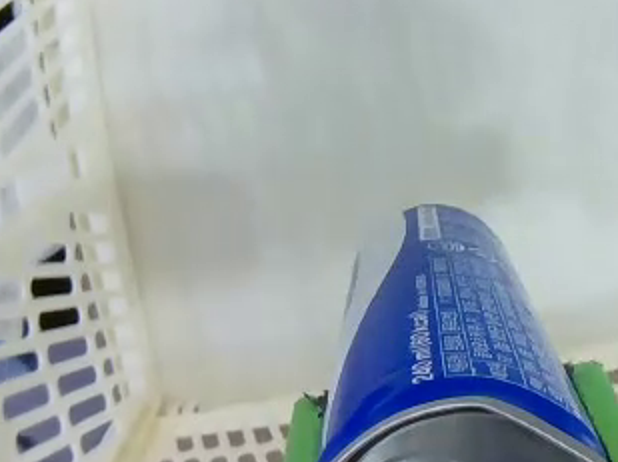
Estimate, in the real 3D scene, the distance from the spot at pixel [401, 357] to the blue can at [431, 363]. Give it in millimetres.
7 mm.

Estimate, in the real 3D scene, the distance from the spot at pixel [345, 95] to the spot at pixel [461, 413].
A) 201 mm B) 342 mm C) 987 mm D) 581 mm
A) 201 mm

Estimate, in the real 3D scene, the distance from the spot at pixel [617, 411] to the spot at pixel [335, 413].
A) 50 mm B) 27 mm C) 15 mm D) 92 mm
A) 50 mm

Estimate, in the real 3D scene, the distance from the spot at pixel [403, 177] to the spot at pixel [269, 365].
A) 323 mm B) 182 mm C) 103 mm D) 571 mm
C) 103 mm

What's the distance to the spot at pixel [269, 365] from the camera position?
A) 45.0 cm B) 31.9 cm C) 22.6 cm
B) 31.9 cm

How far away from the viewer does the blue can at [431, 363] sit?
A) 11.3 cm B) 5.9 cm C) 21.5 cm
A) 11.3 cm

